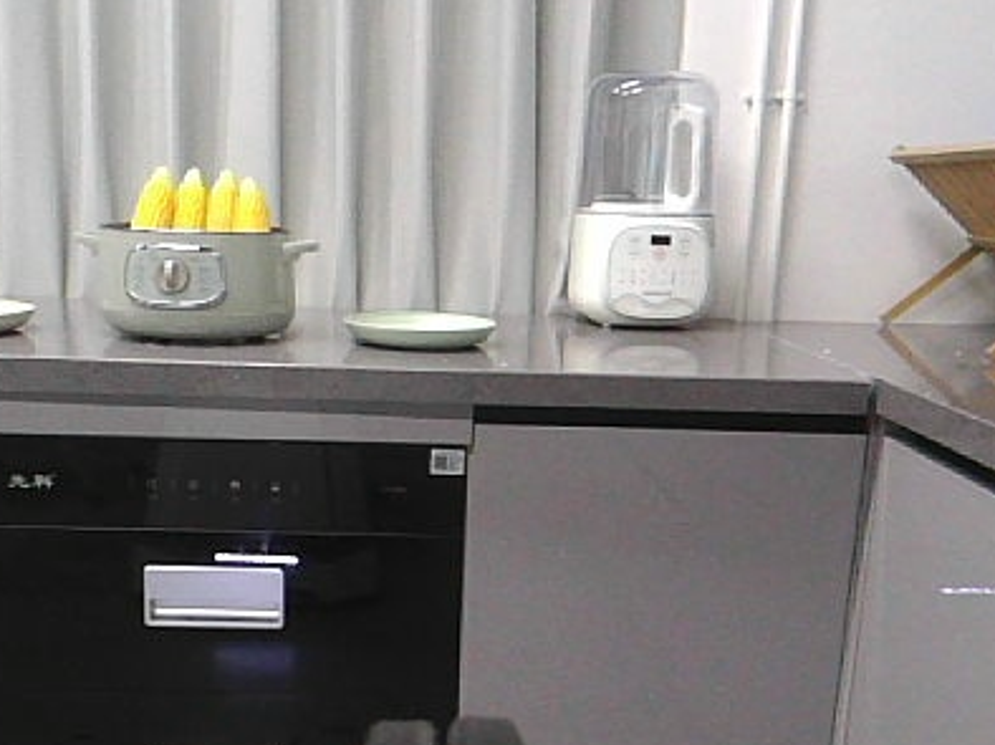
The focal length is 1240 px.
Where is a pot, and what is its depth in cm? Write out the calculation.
Pixel: (180, 286)
Edge pixels: (95, 279), (294, 288)
Size in pixels = sqrt((294 - 95)^2 + (288 - 279)^2) = 199 px
Actual size ≈ 25.5 cm
Depth = focal length * actual size / size in pixels = 1240 * 25.5 / 199 = 158.9 cm
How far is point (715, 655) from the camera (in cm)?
152.1
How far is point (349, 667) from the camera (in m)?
1.518
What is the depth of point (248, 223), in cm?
162.1
